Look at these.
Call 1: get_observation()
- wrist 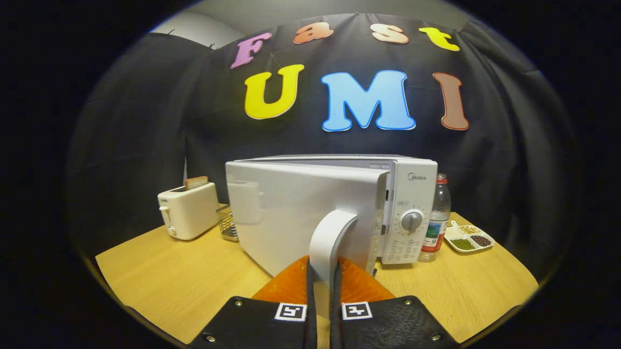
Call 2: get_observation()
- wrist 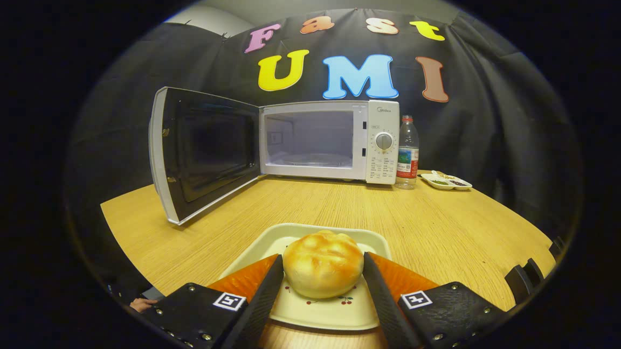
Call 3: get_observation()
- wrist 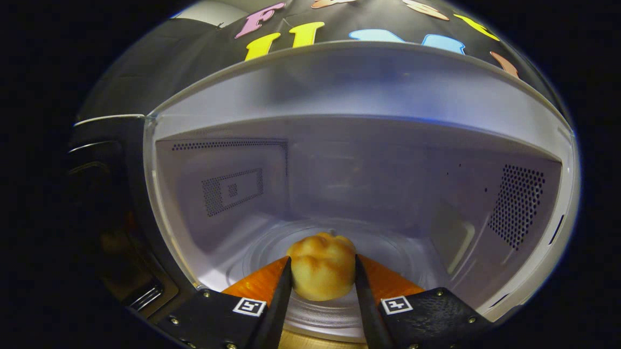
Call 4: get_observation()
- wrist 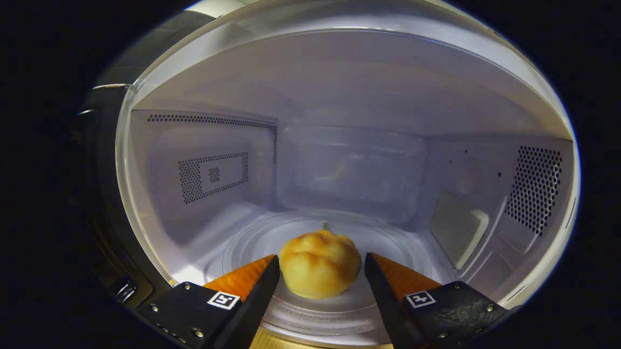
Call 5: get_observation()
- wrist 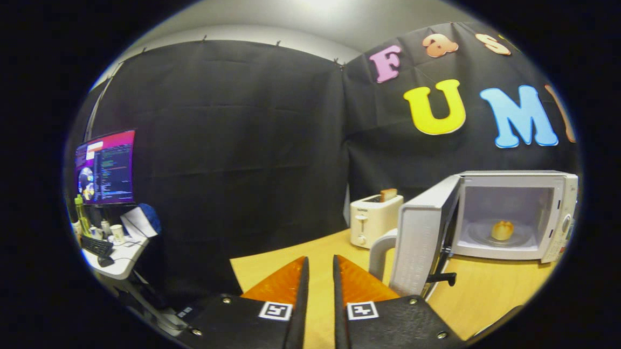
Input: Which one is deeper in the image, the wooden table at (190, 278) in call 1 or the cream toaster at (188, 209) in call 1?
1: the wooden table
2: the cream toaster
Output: 2
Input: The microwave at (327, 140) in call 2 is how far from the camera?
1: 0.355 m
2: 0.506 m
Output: 2
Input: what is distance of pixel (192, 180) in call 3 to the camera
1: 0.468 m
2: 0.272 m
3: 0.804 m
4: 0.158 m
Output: 4
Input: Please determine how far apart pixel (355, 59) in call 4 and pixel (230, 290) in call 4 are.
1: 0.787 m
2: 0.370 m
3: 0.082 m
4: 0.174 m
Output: 4
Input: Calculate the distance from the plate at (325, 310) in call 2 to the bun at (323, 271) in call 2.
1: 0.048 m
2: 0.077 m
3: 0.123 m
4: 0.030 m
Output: 1
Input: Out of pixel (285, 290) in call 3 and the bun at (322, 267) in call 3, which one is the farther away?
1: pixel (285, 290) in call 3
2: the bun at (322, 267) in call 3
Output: 2
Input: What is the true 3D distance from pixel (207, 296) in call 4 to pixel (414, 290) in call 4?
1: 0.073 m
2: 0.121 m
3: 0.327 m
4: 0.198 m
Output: 2
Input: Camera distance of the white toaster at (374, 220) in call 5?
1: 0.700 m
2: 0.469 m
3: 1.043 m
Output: 2
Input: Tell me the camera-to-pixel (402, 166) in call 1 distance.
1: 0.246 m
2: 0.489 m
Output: 1
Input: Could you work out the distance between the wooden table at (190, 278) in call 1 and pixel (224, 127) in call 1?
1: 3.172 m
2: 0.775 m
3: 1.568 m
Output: 2
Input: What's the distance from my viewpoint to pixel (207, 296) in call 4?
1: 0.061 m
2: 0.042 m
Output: 1
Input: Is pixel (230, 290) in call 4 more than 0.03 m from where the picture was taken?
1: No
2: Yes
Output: 2
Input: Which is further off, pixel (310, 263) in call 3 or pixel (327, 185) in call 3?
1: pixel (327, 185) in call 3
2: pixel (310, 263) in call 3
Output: 1
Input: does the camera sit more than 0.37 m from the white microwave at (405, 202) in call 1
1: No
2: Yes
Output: 1
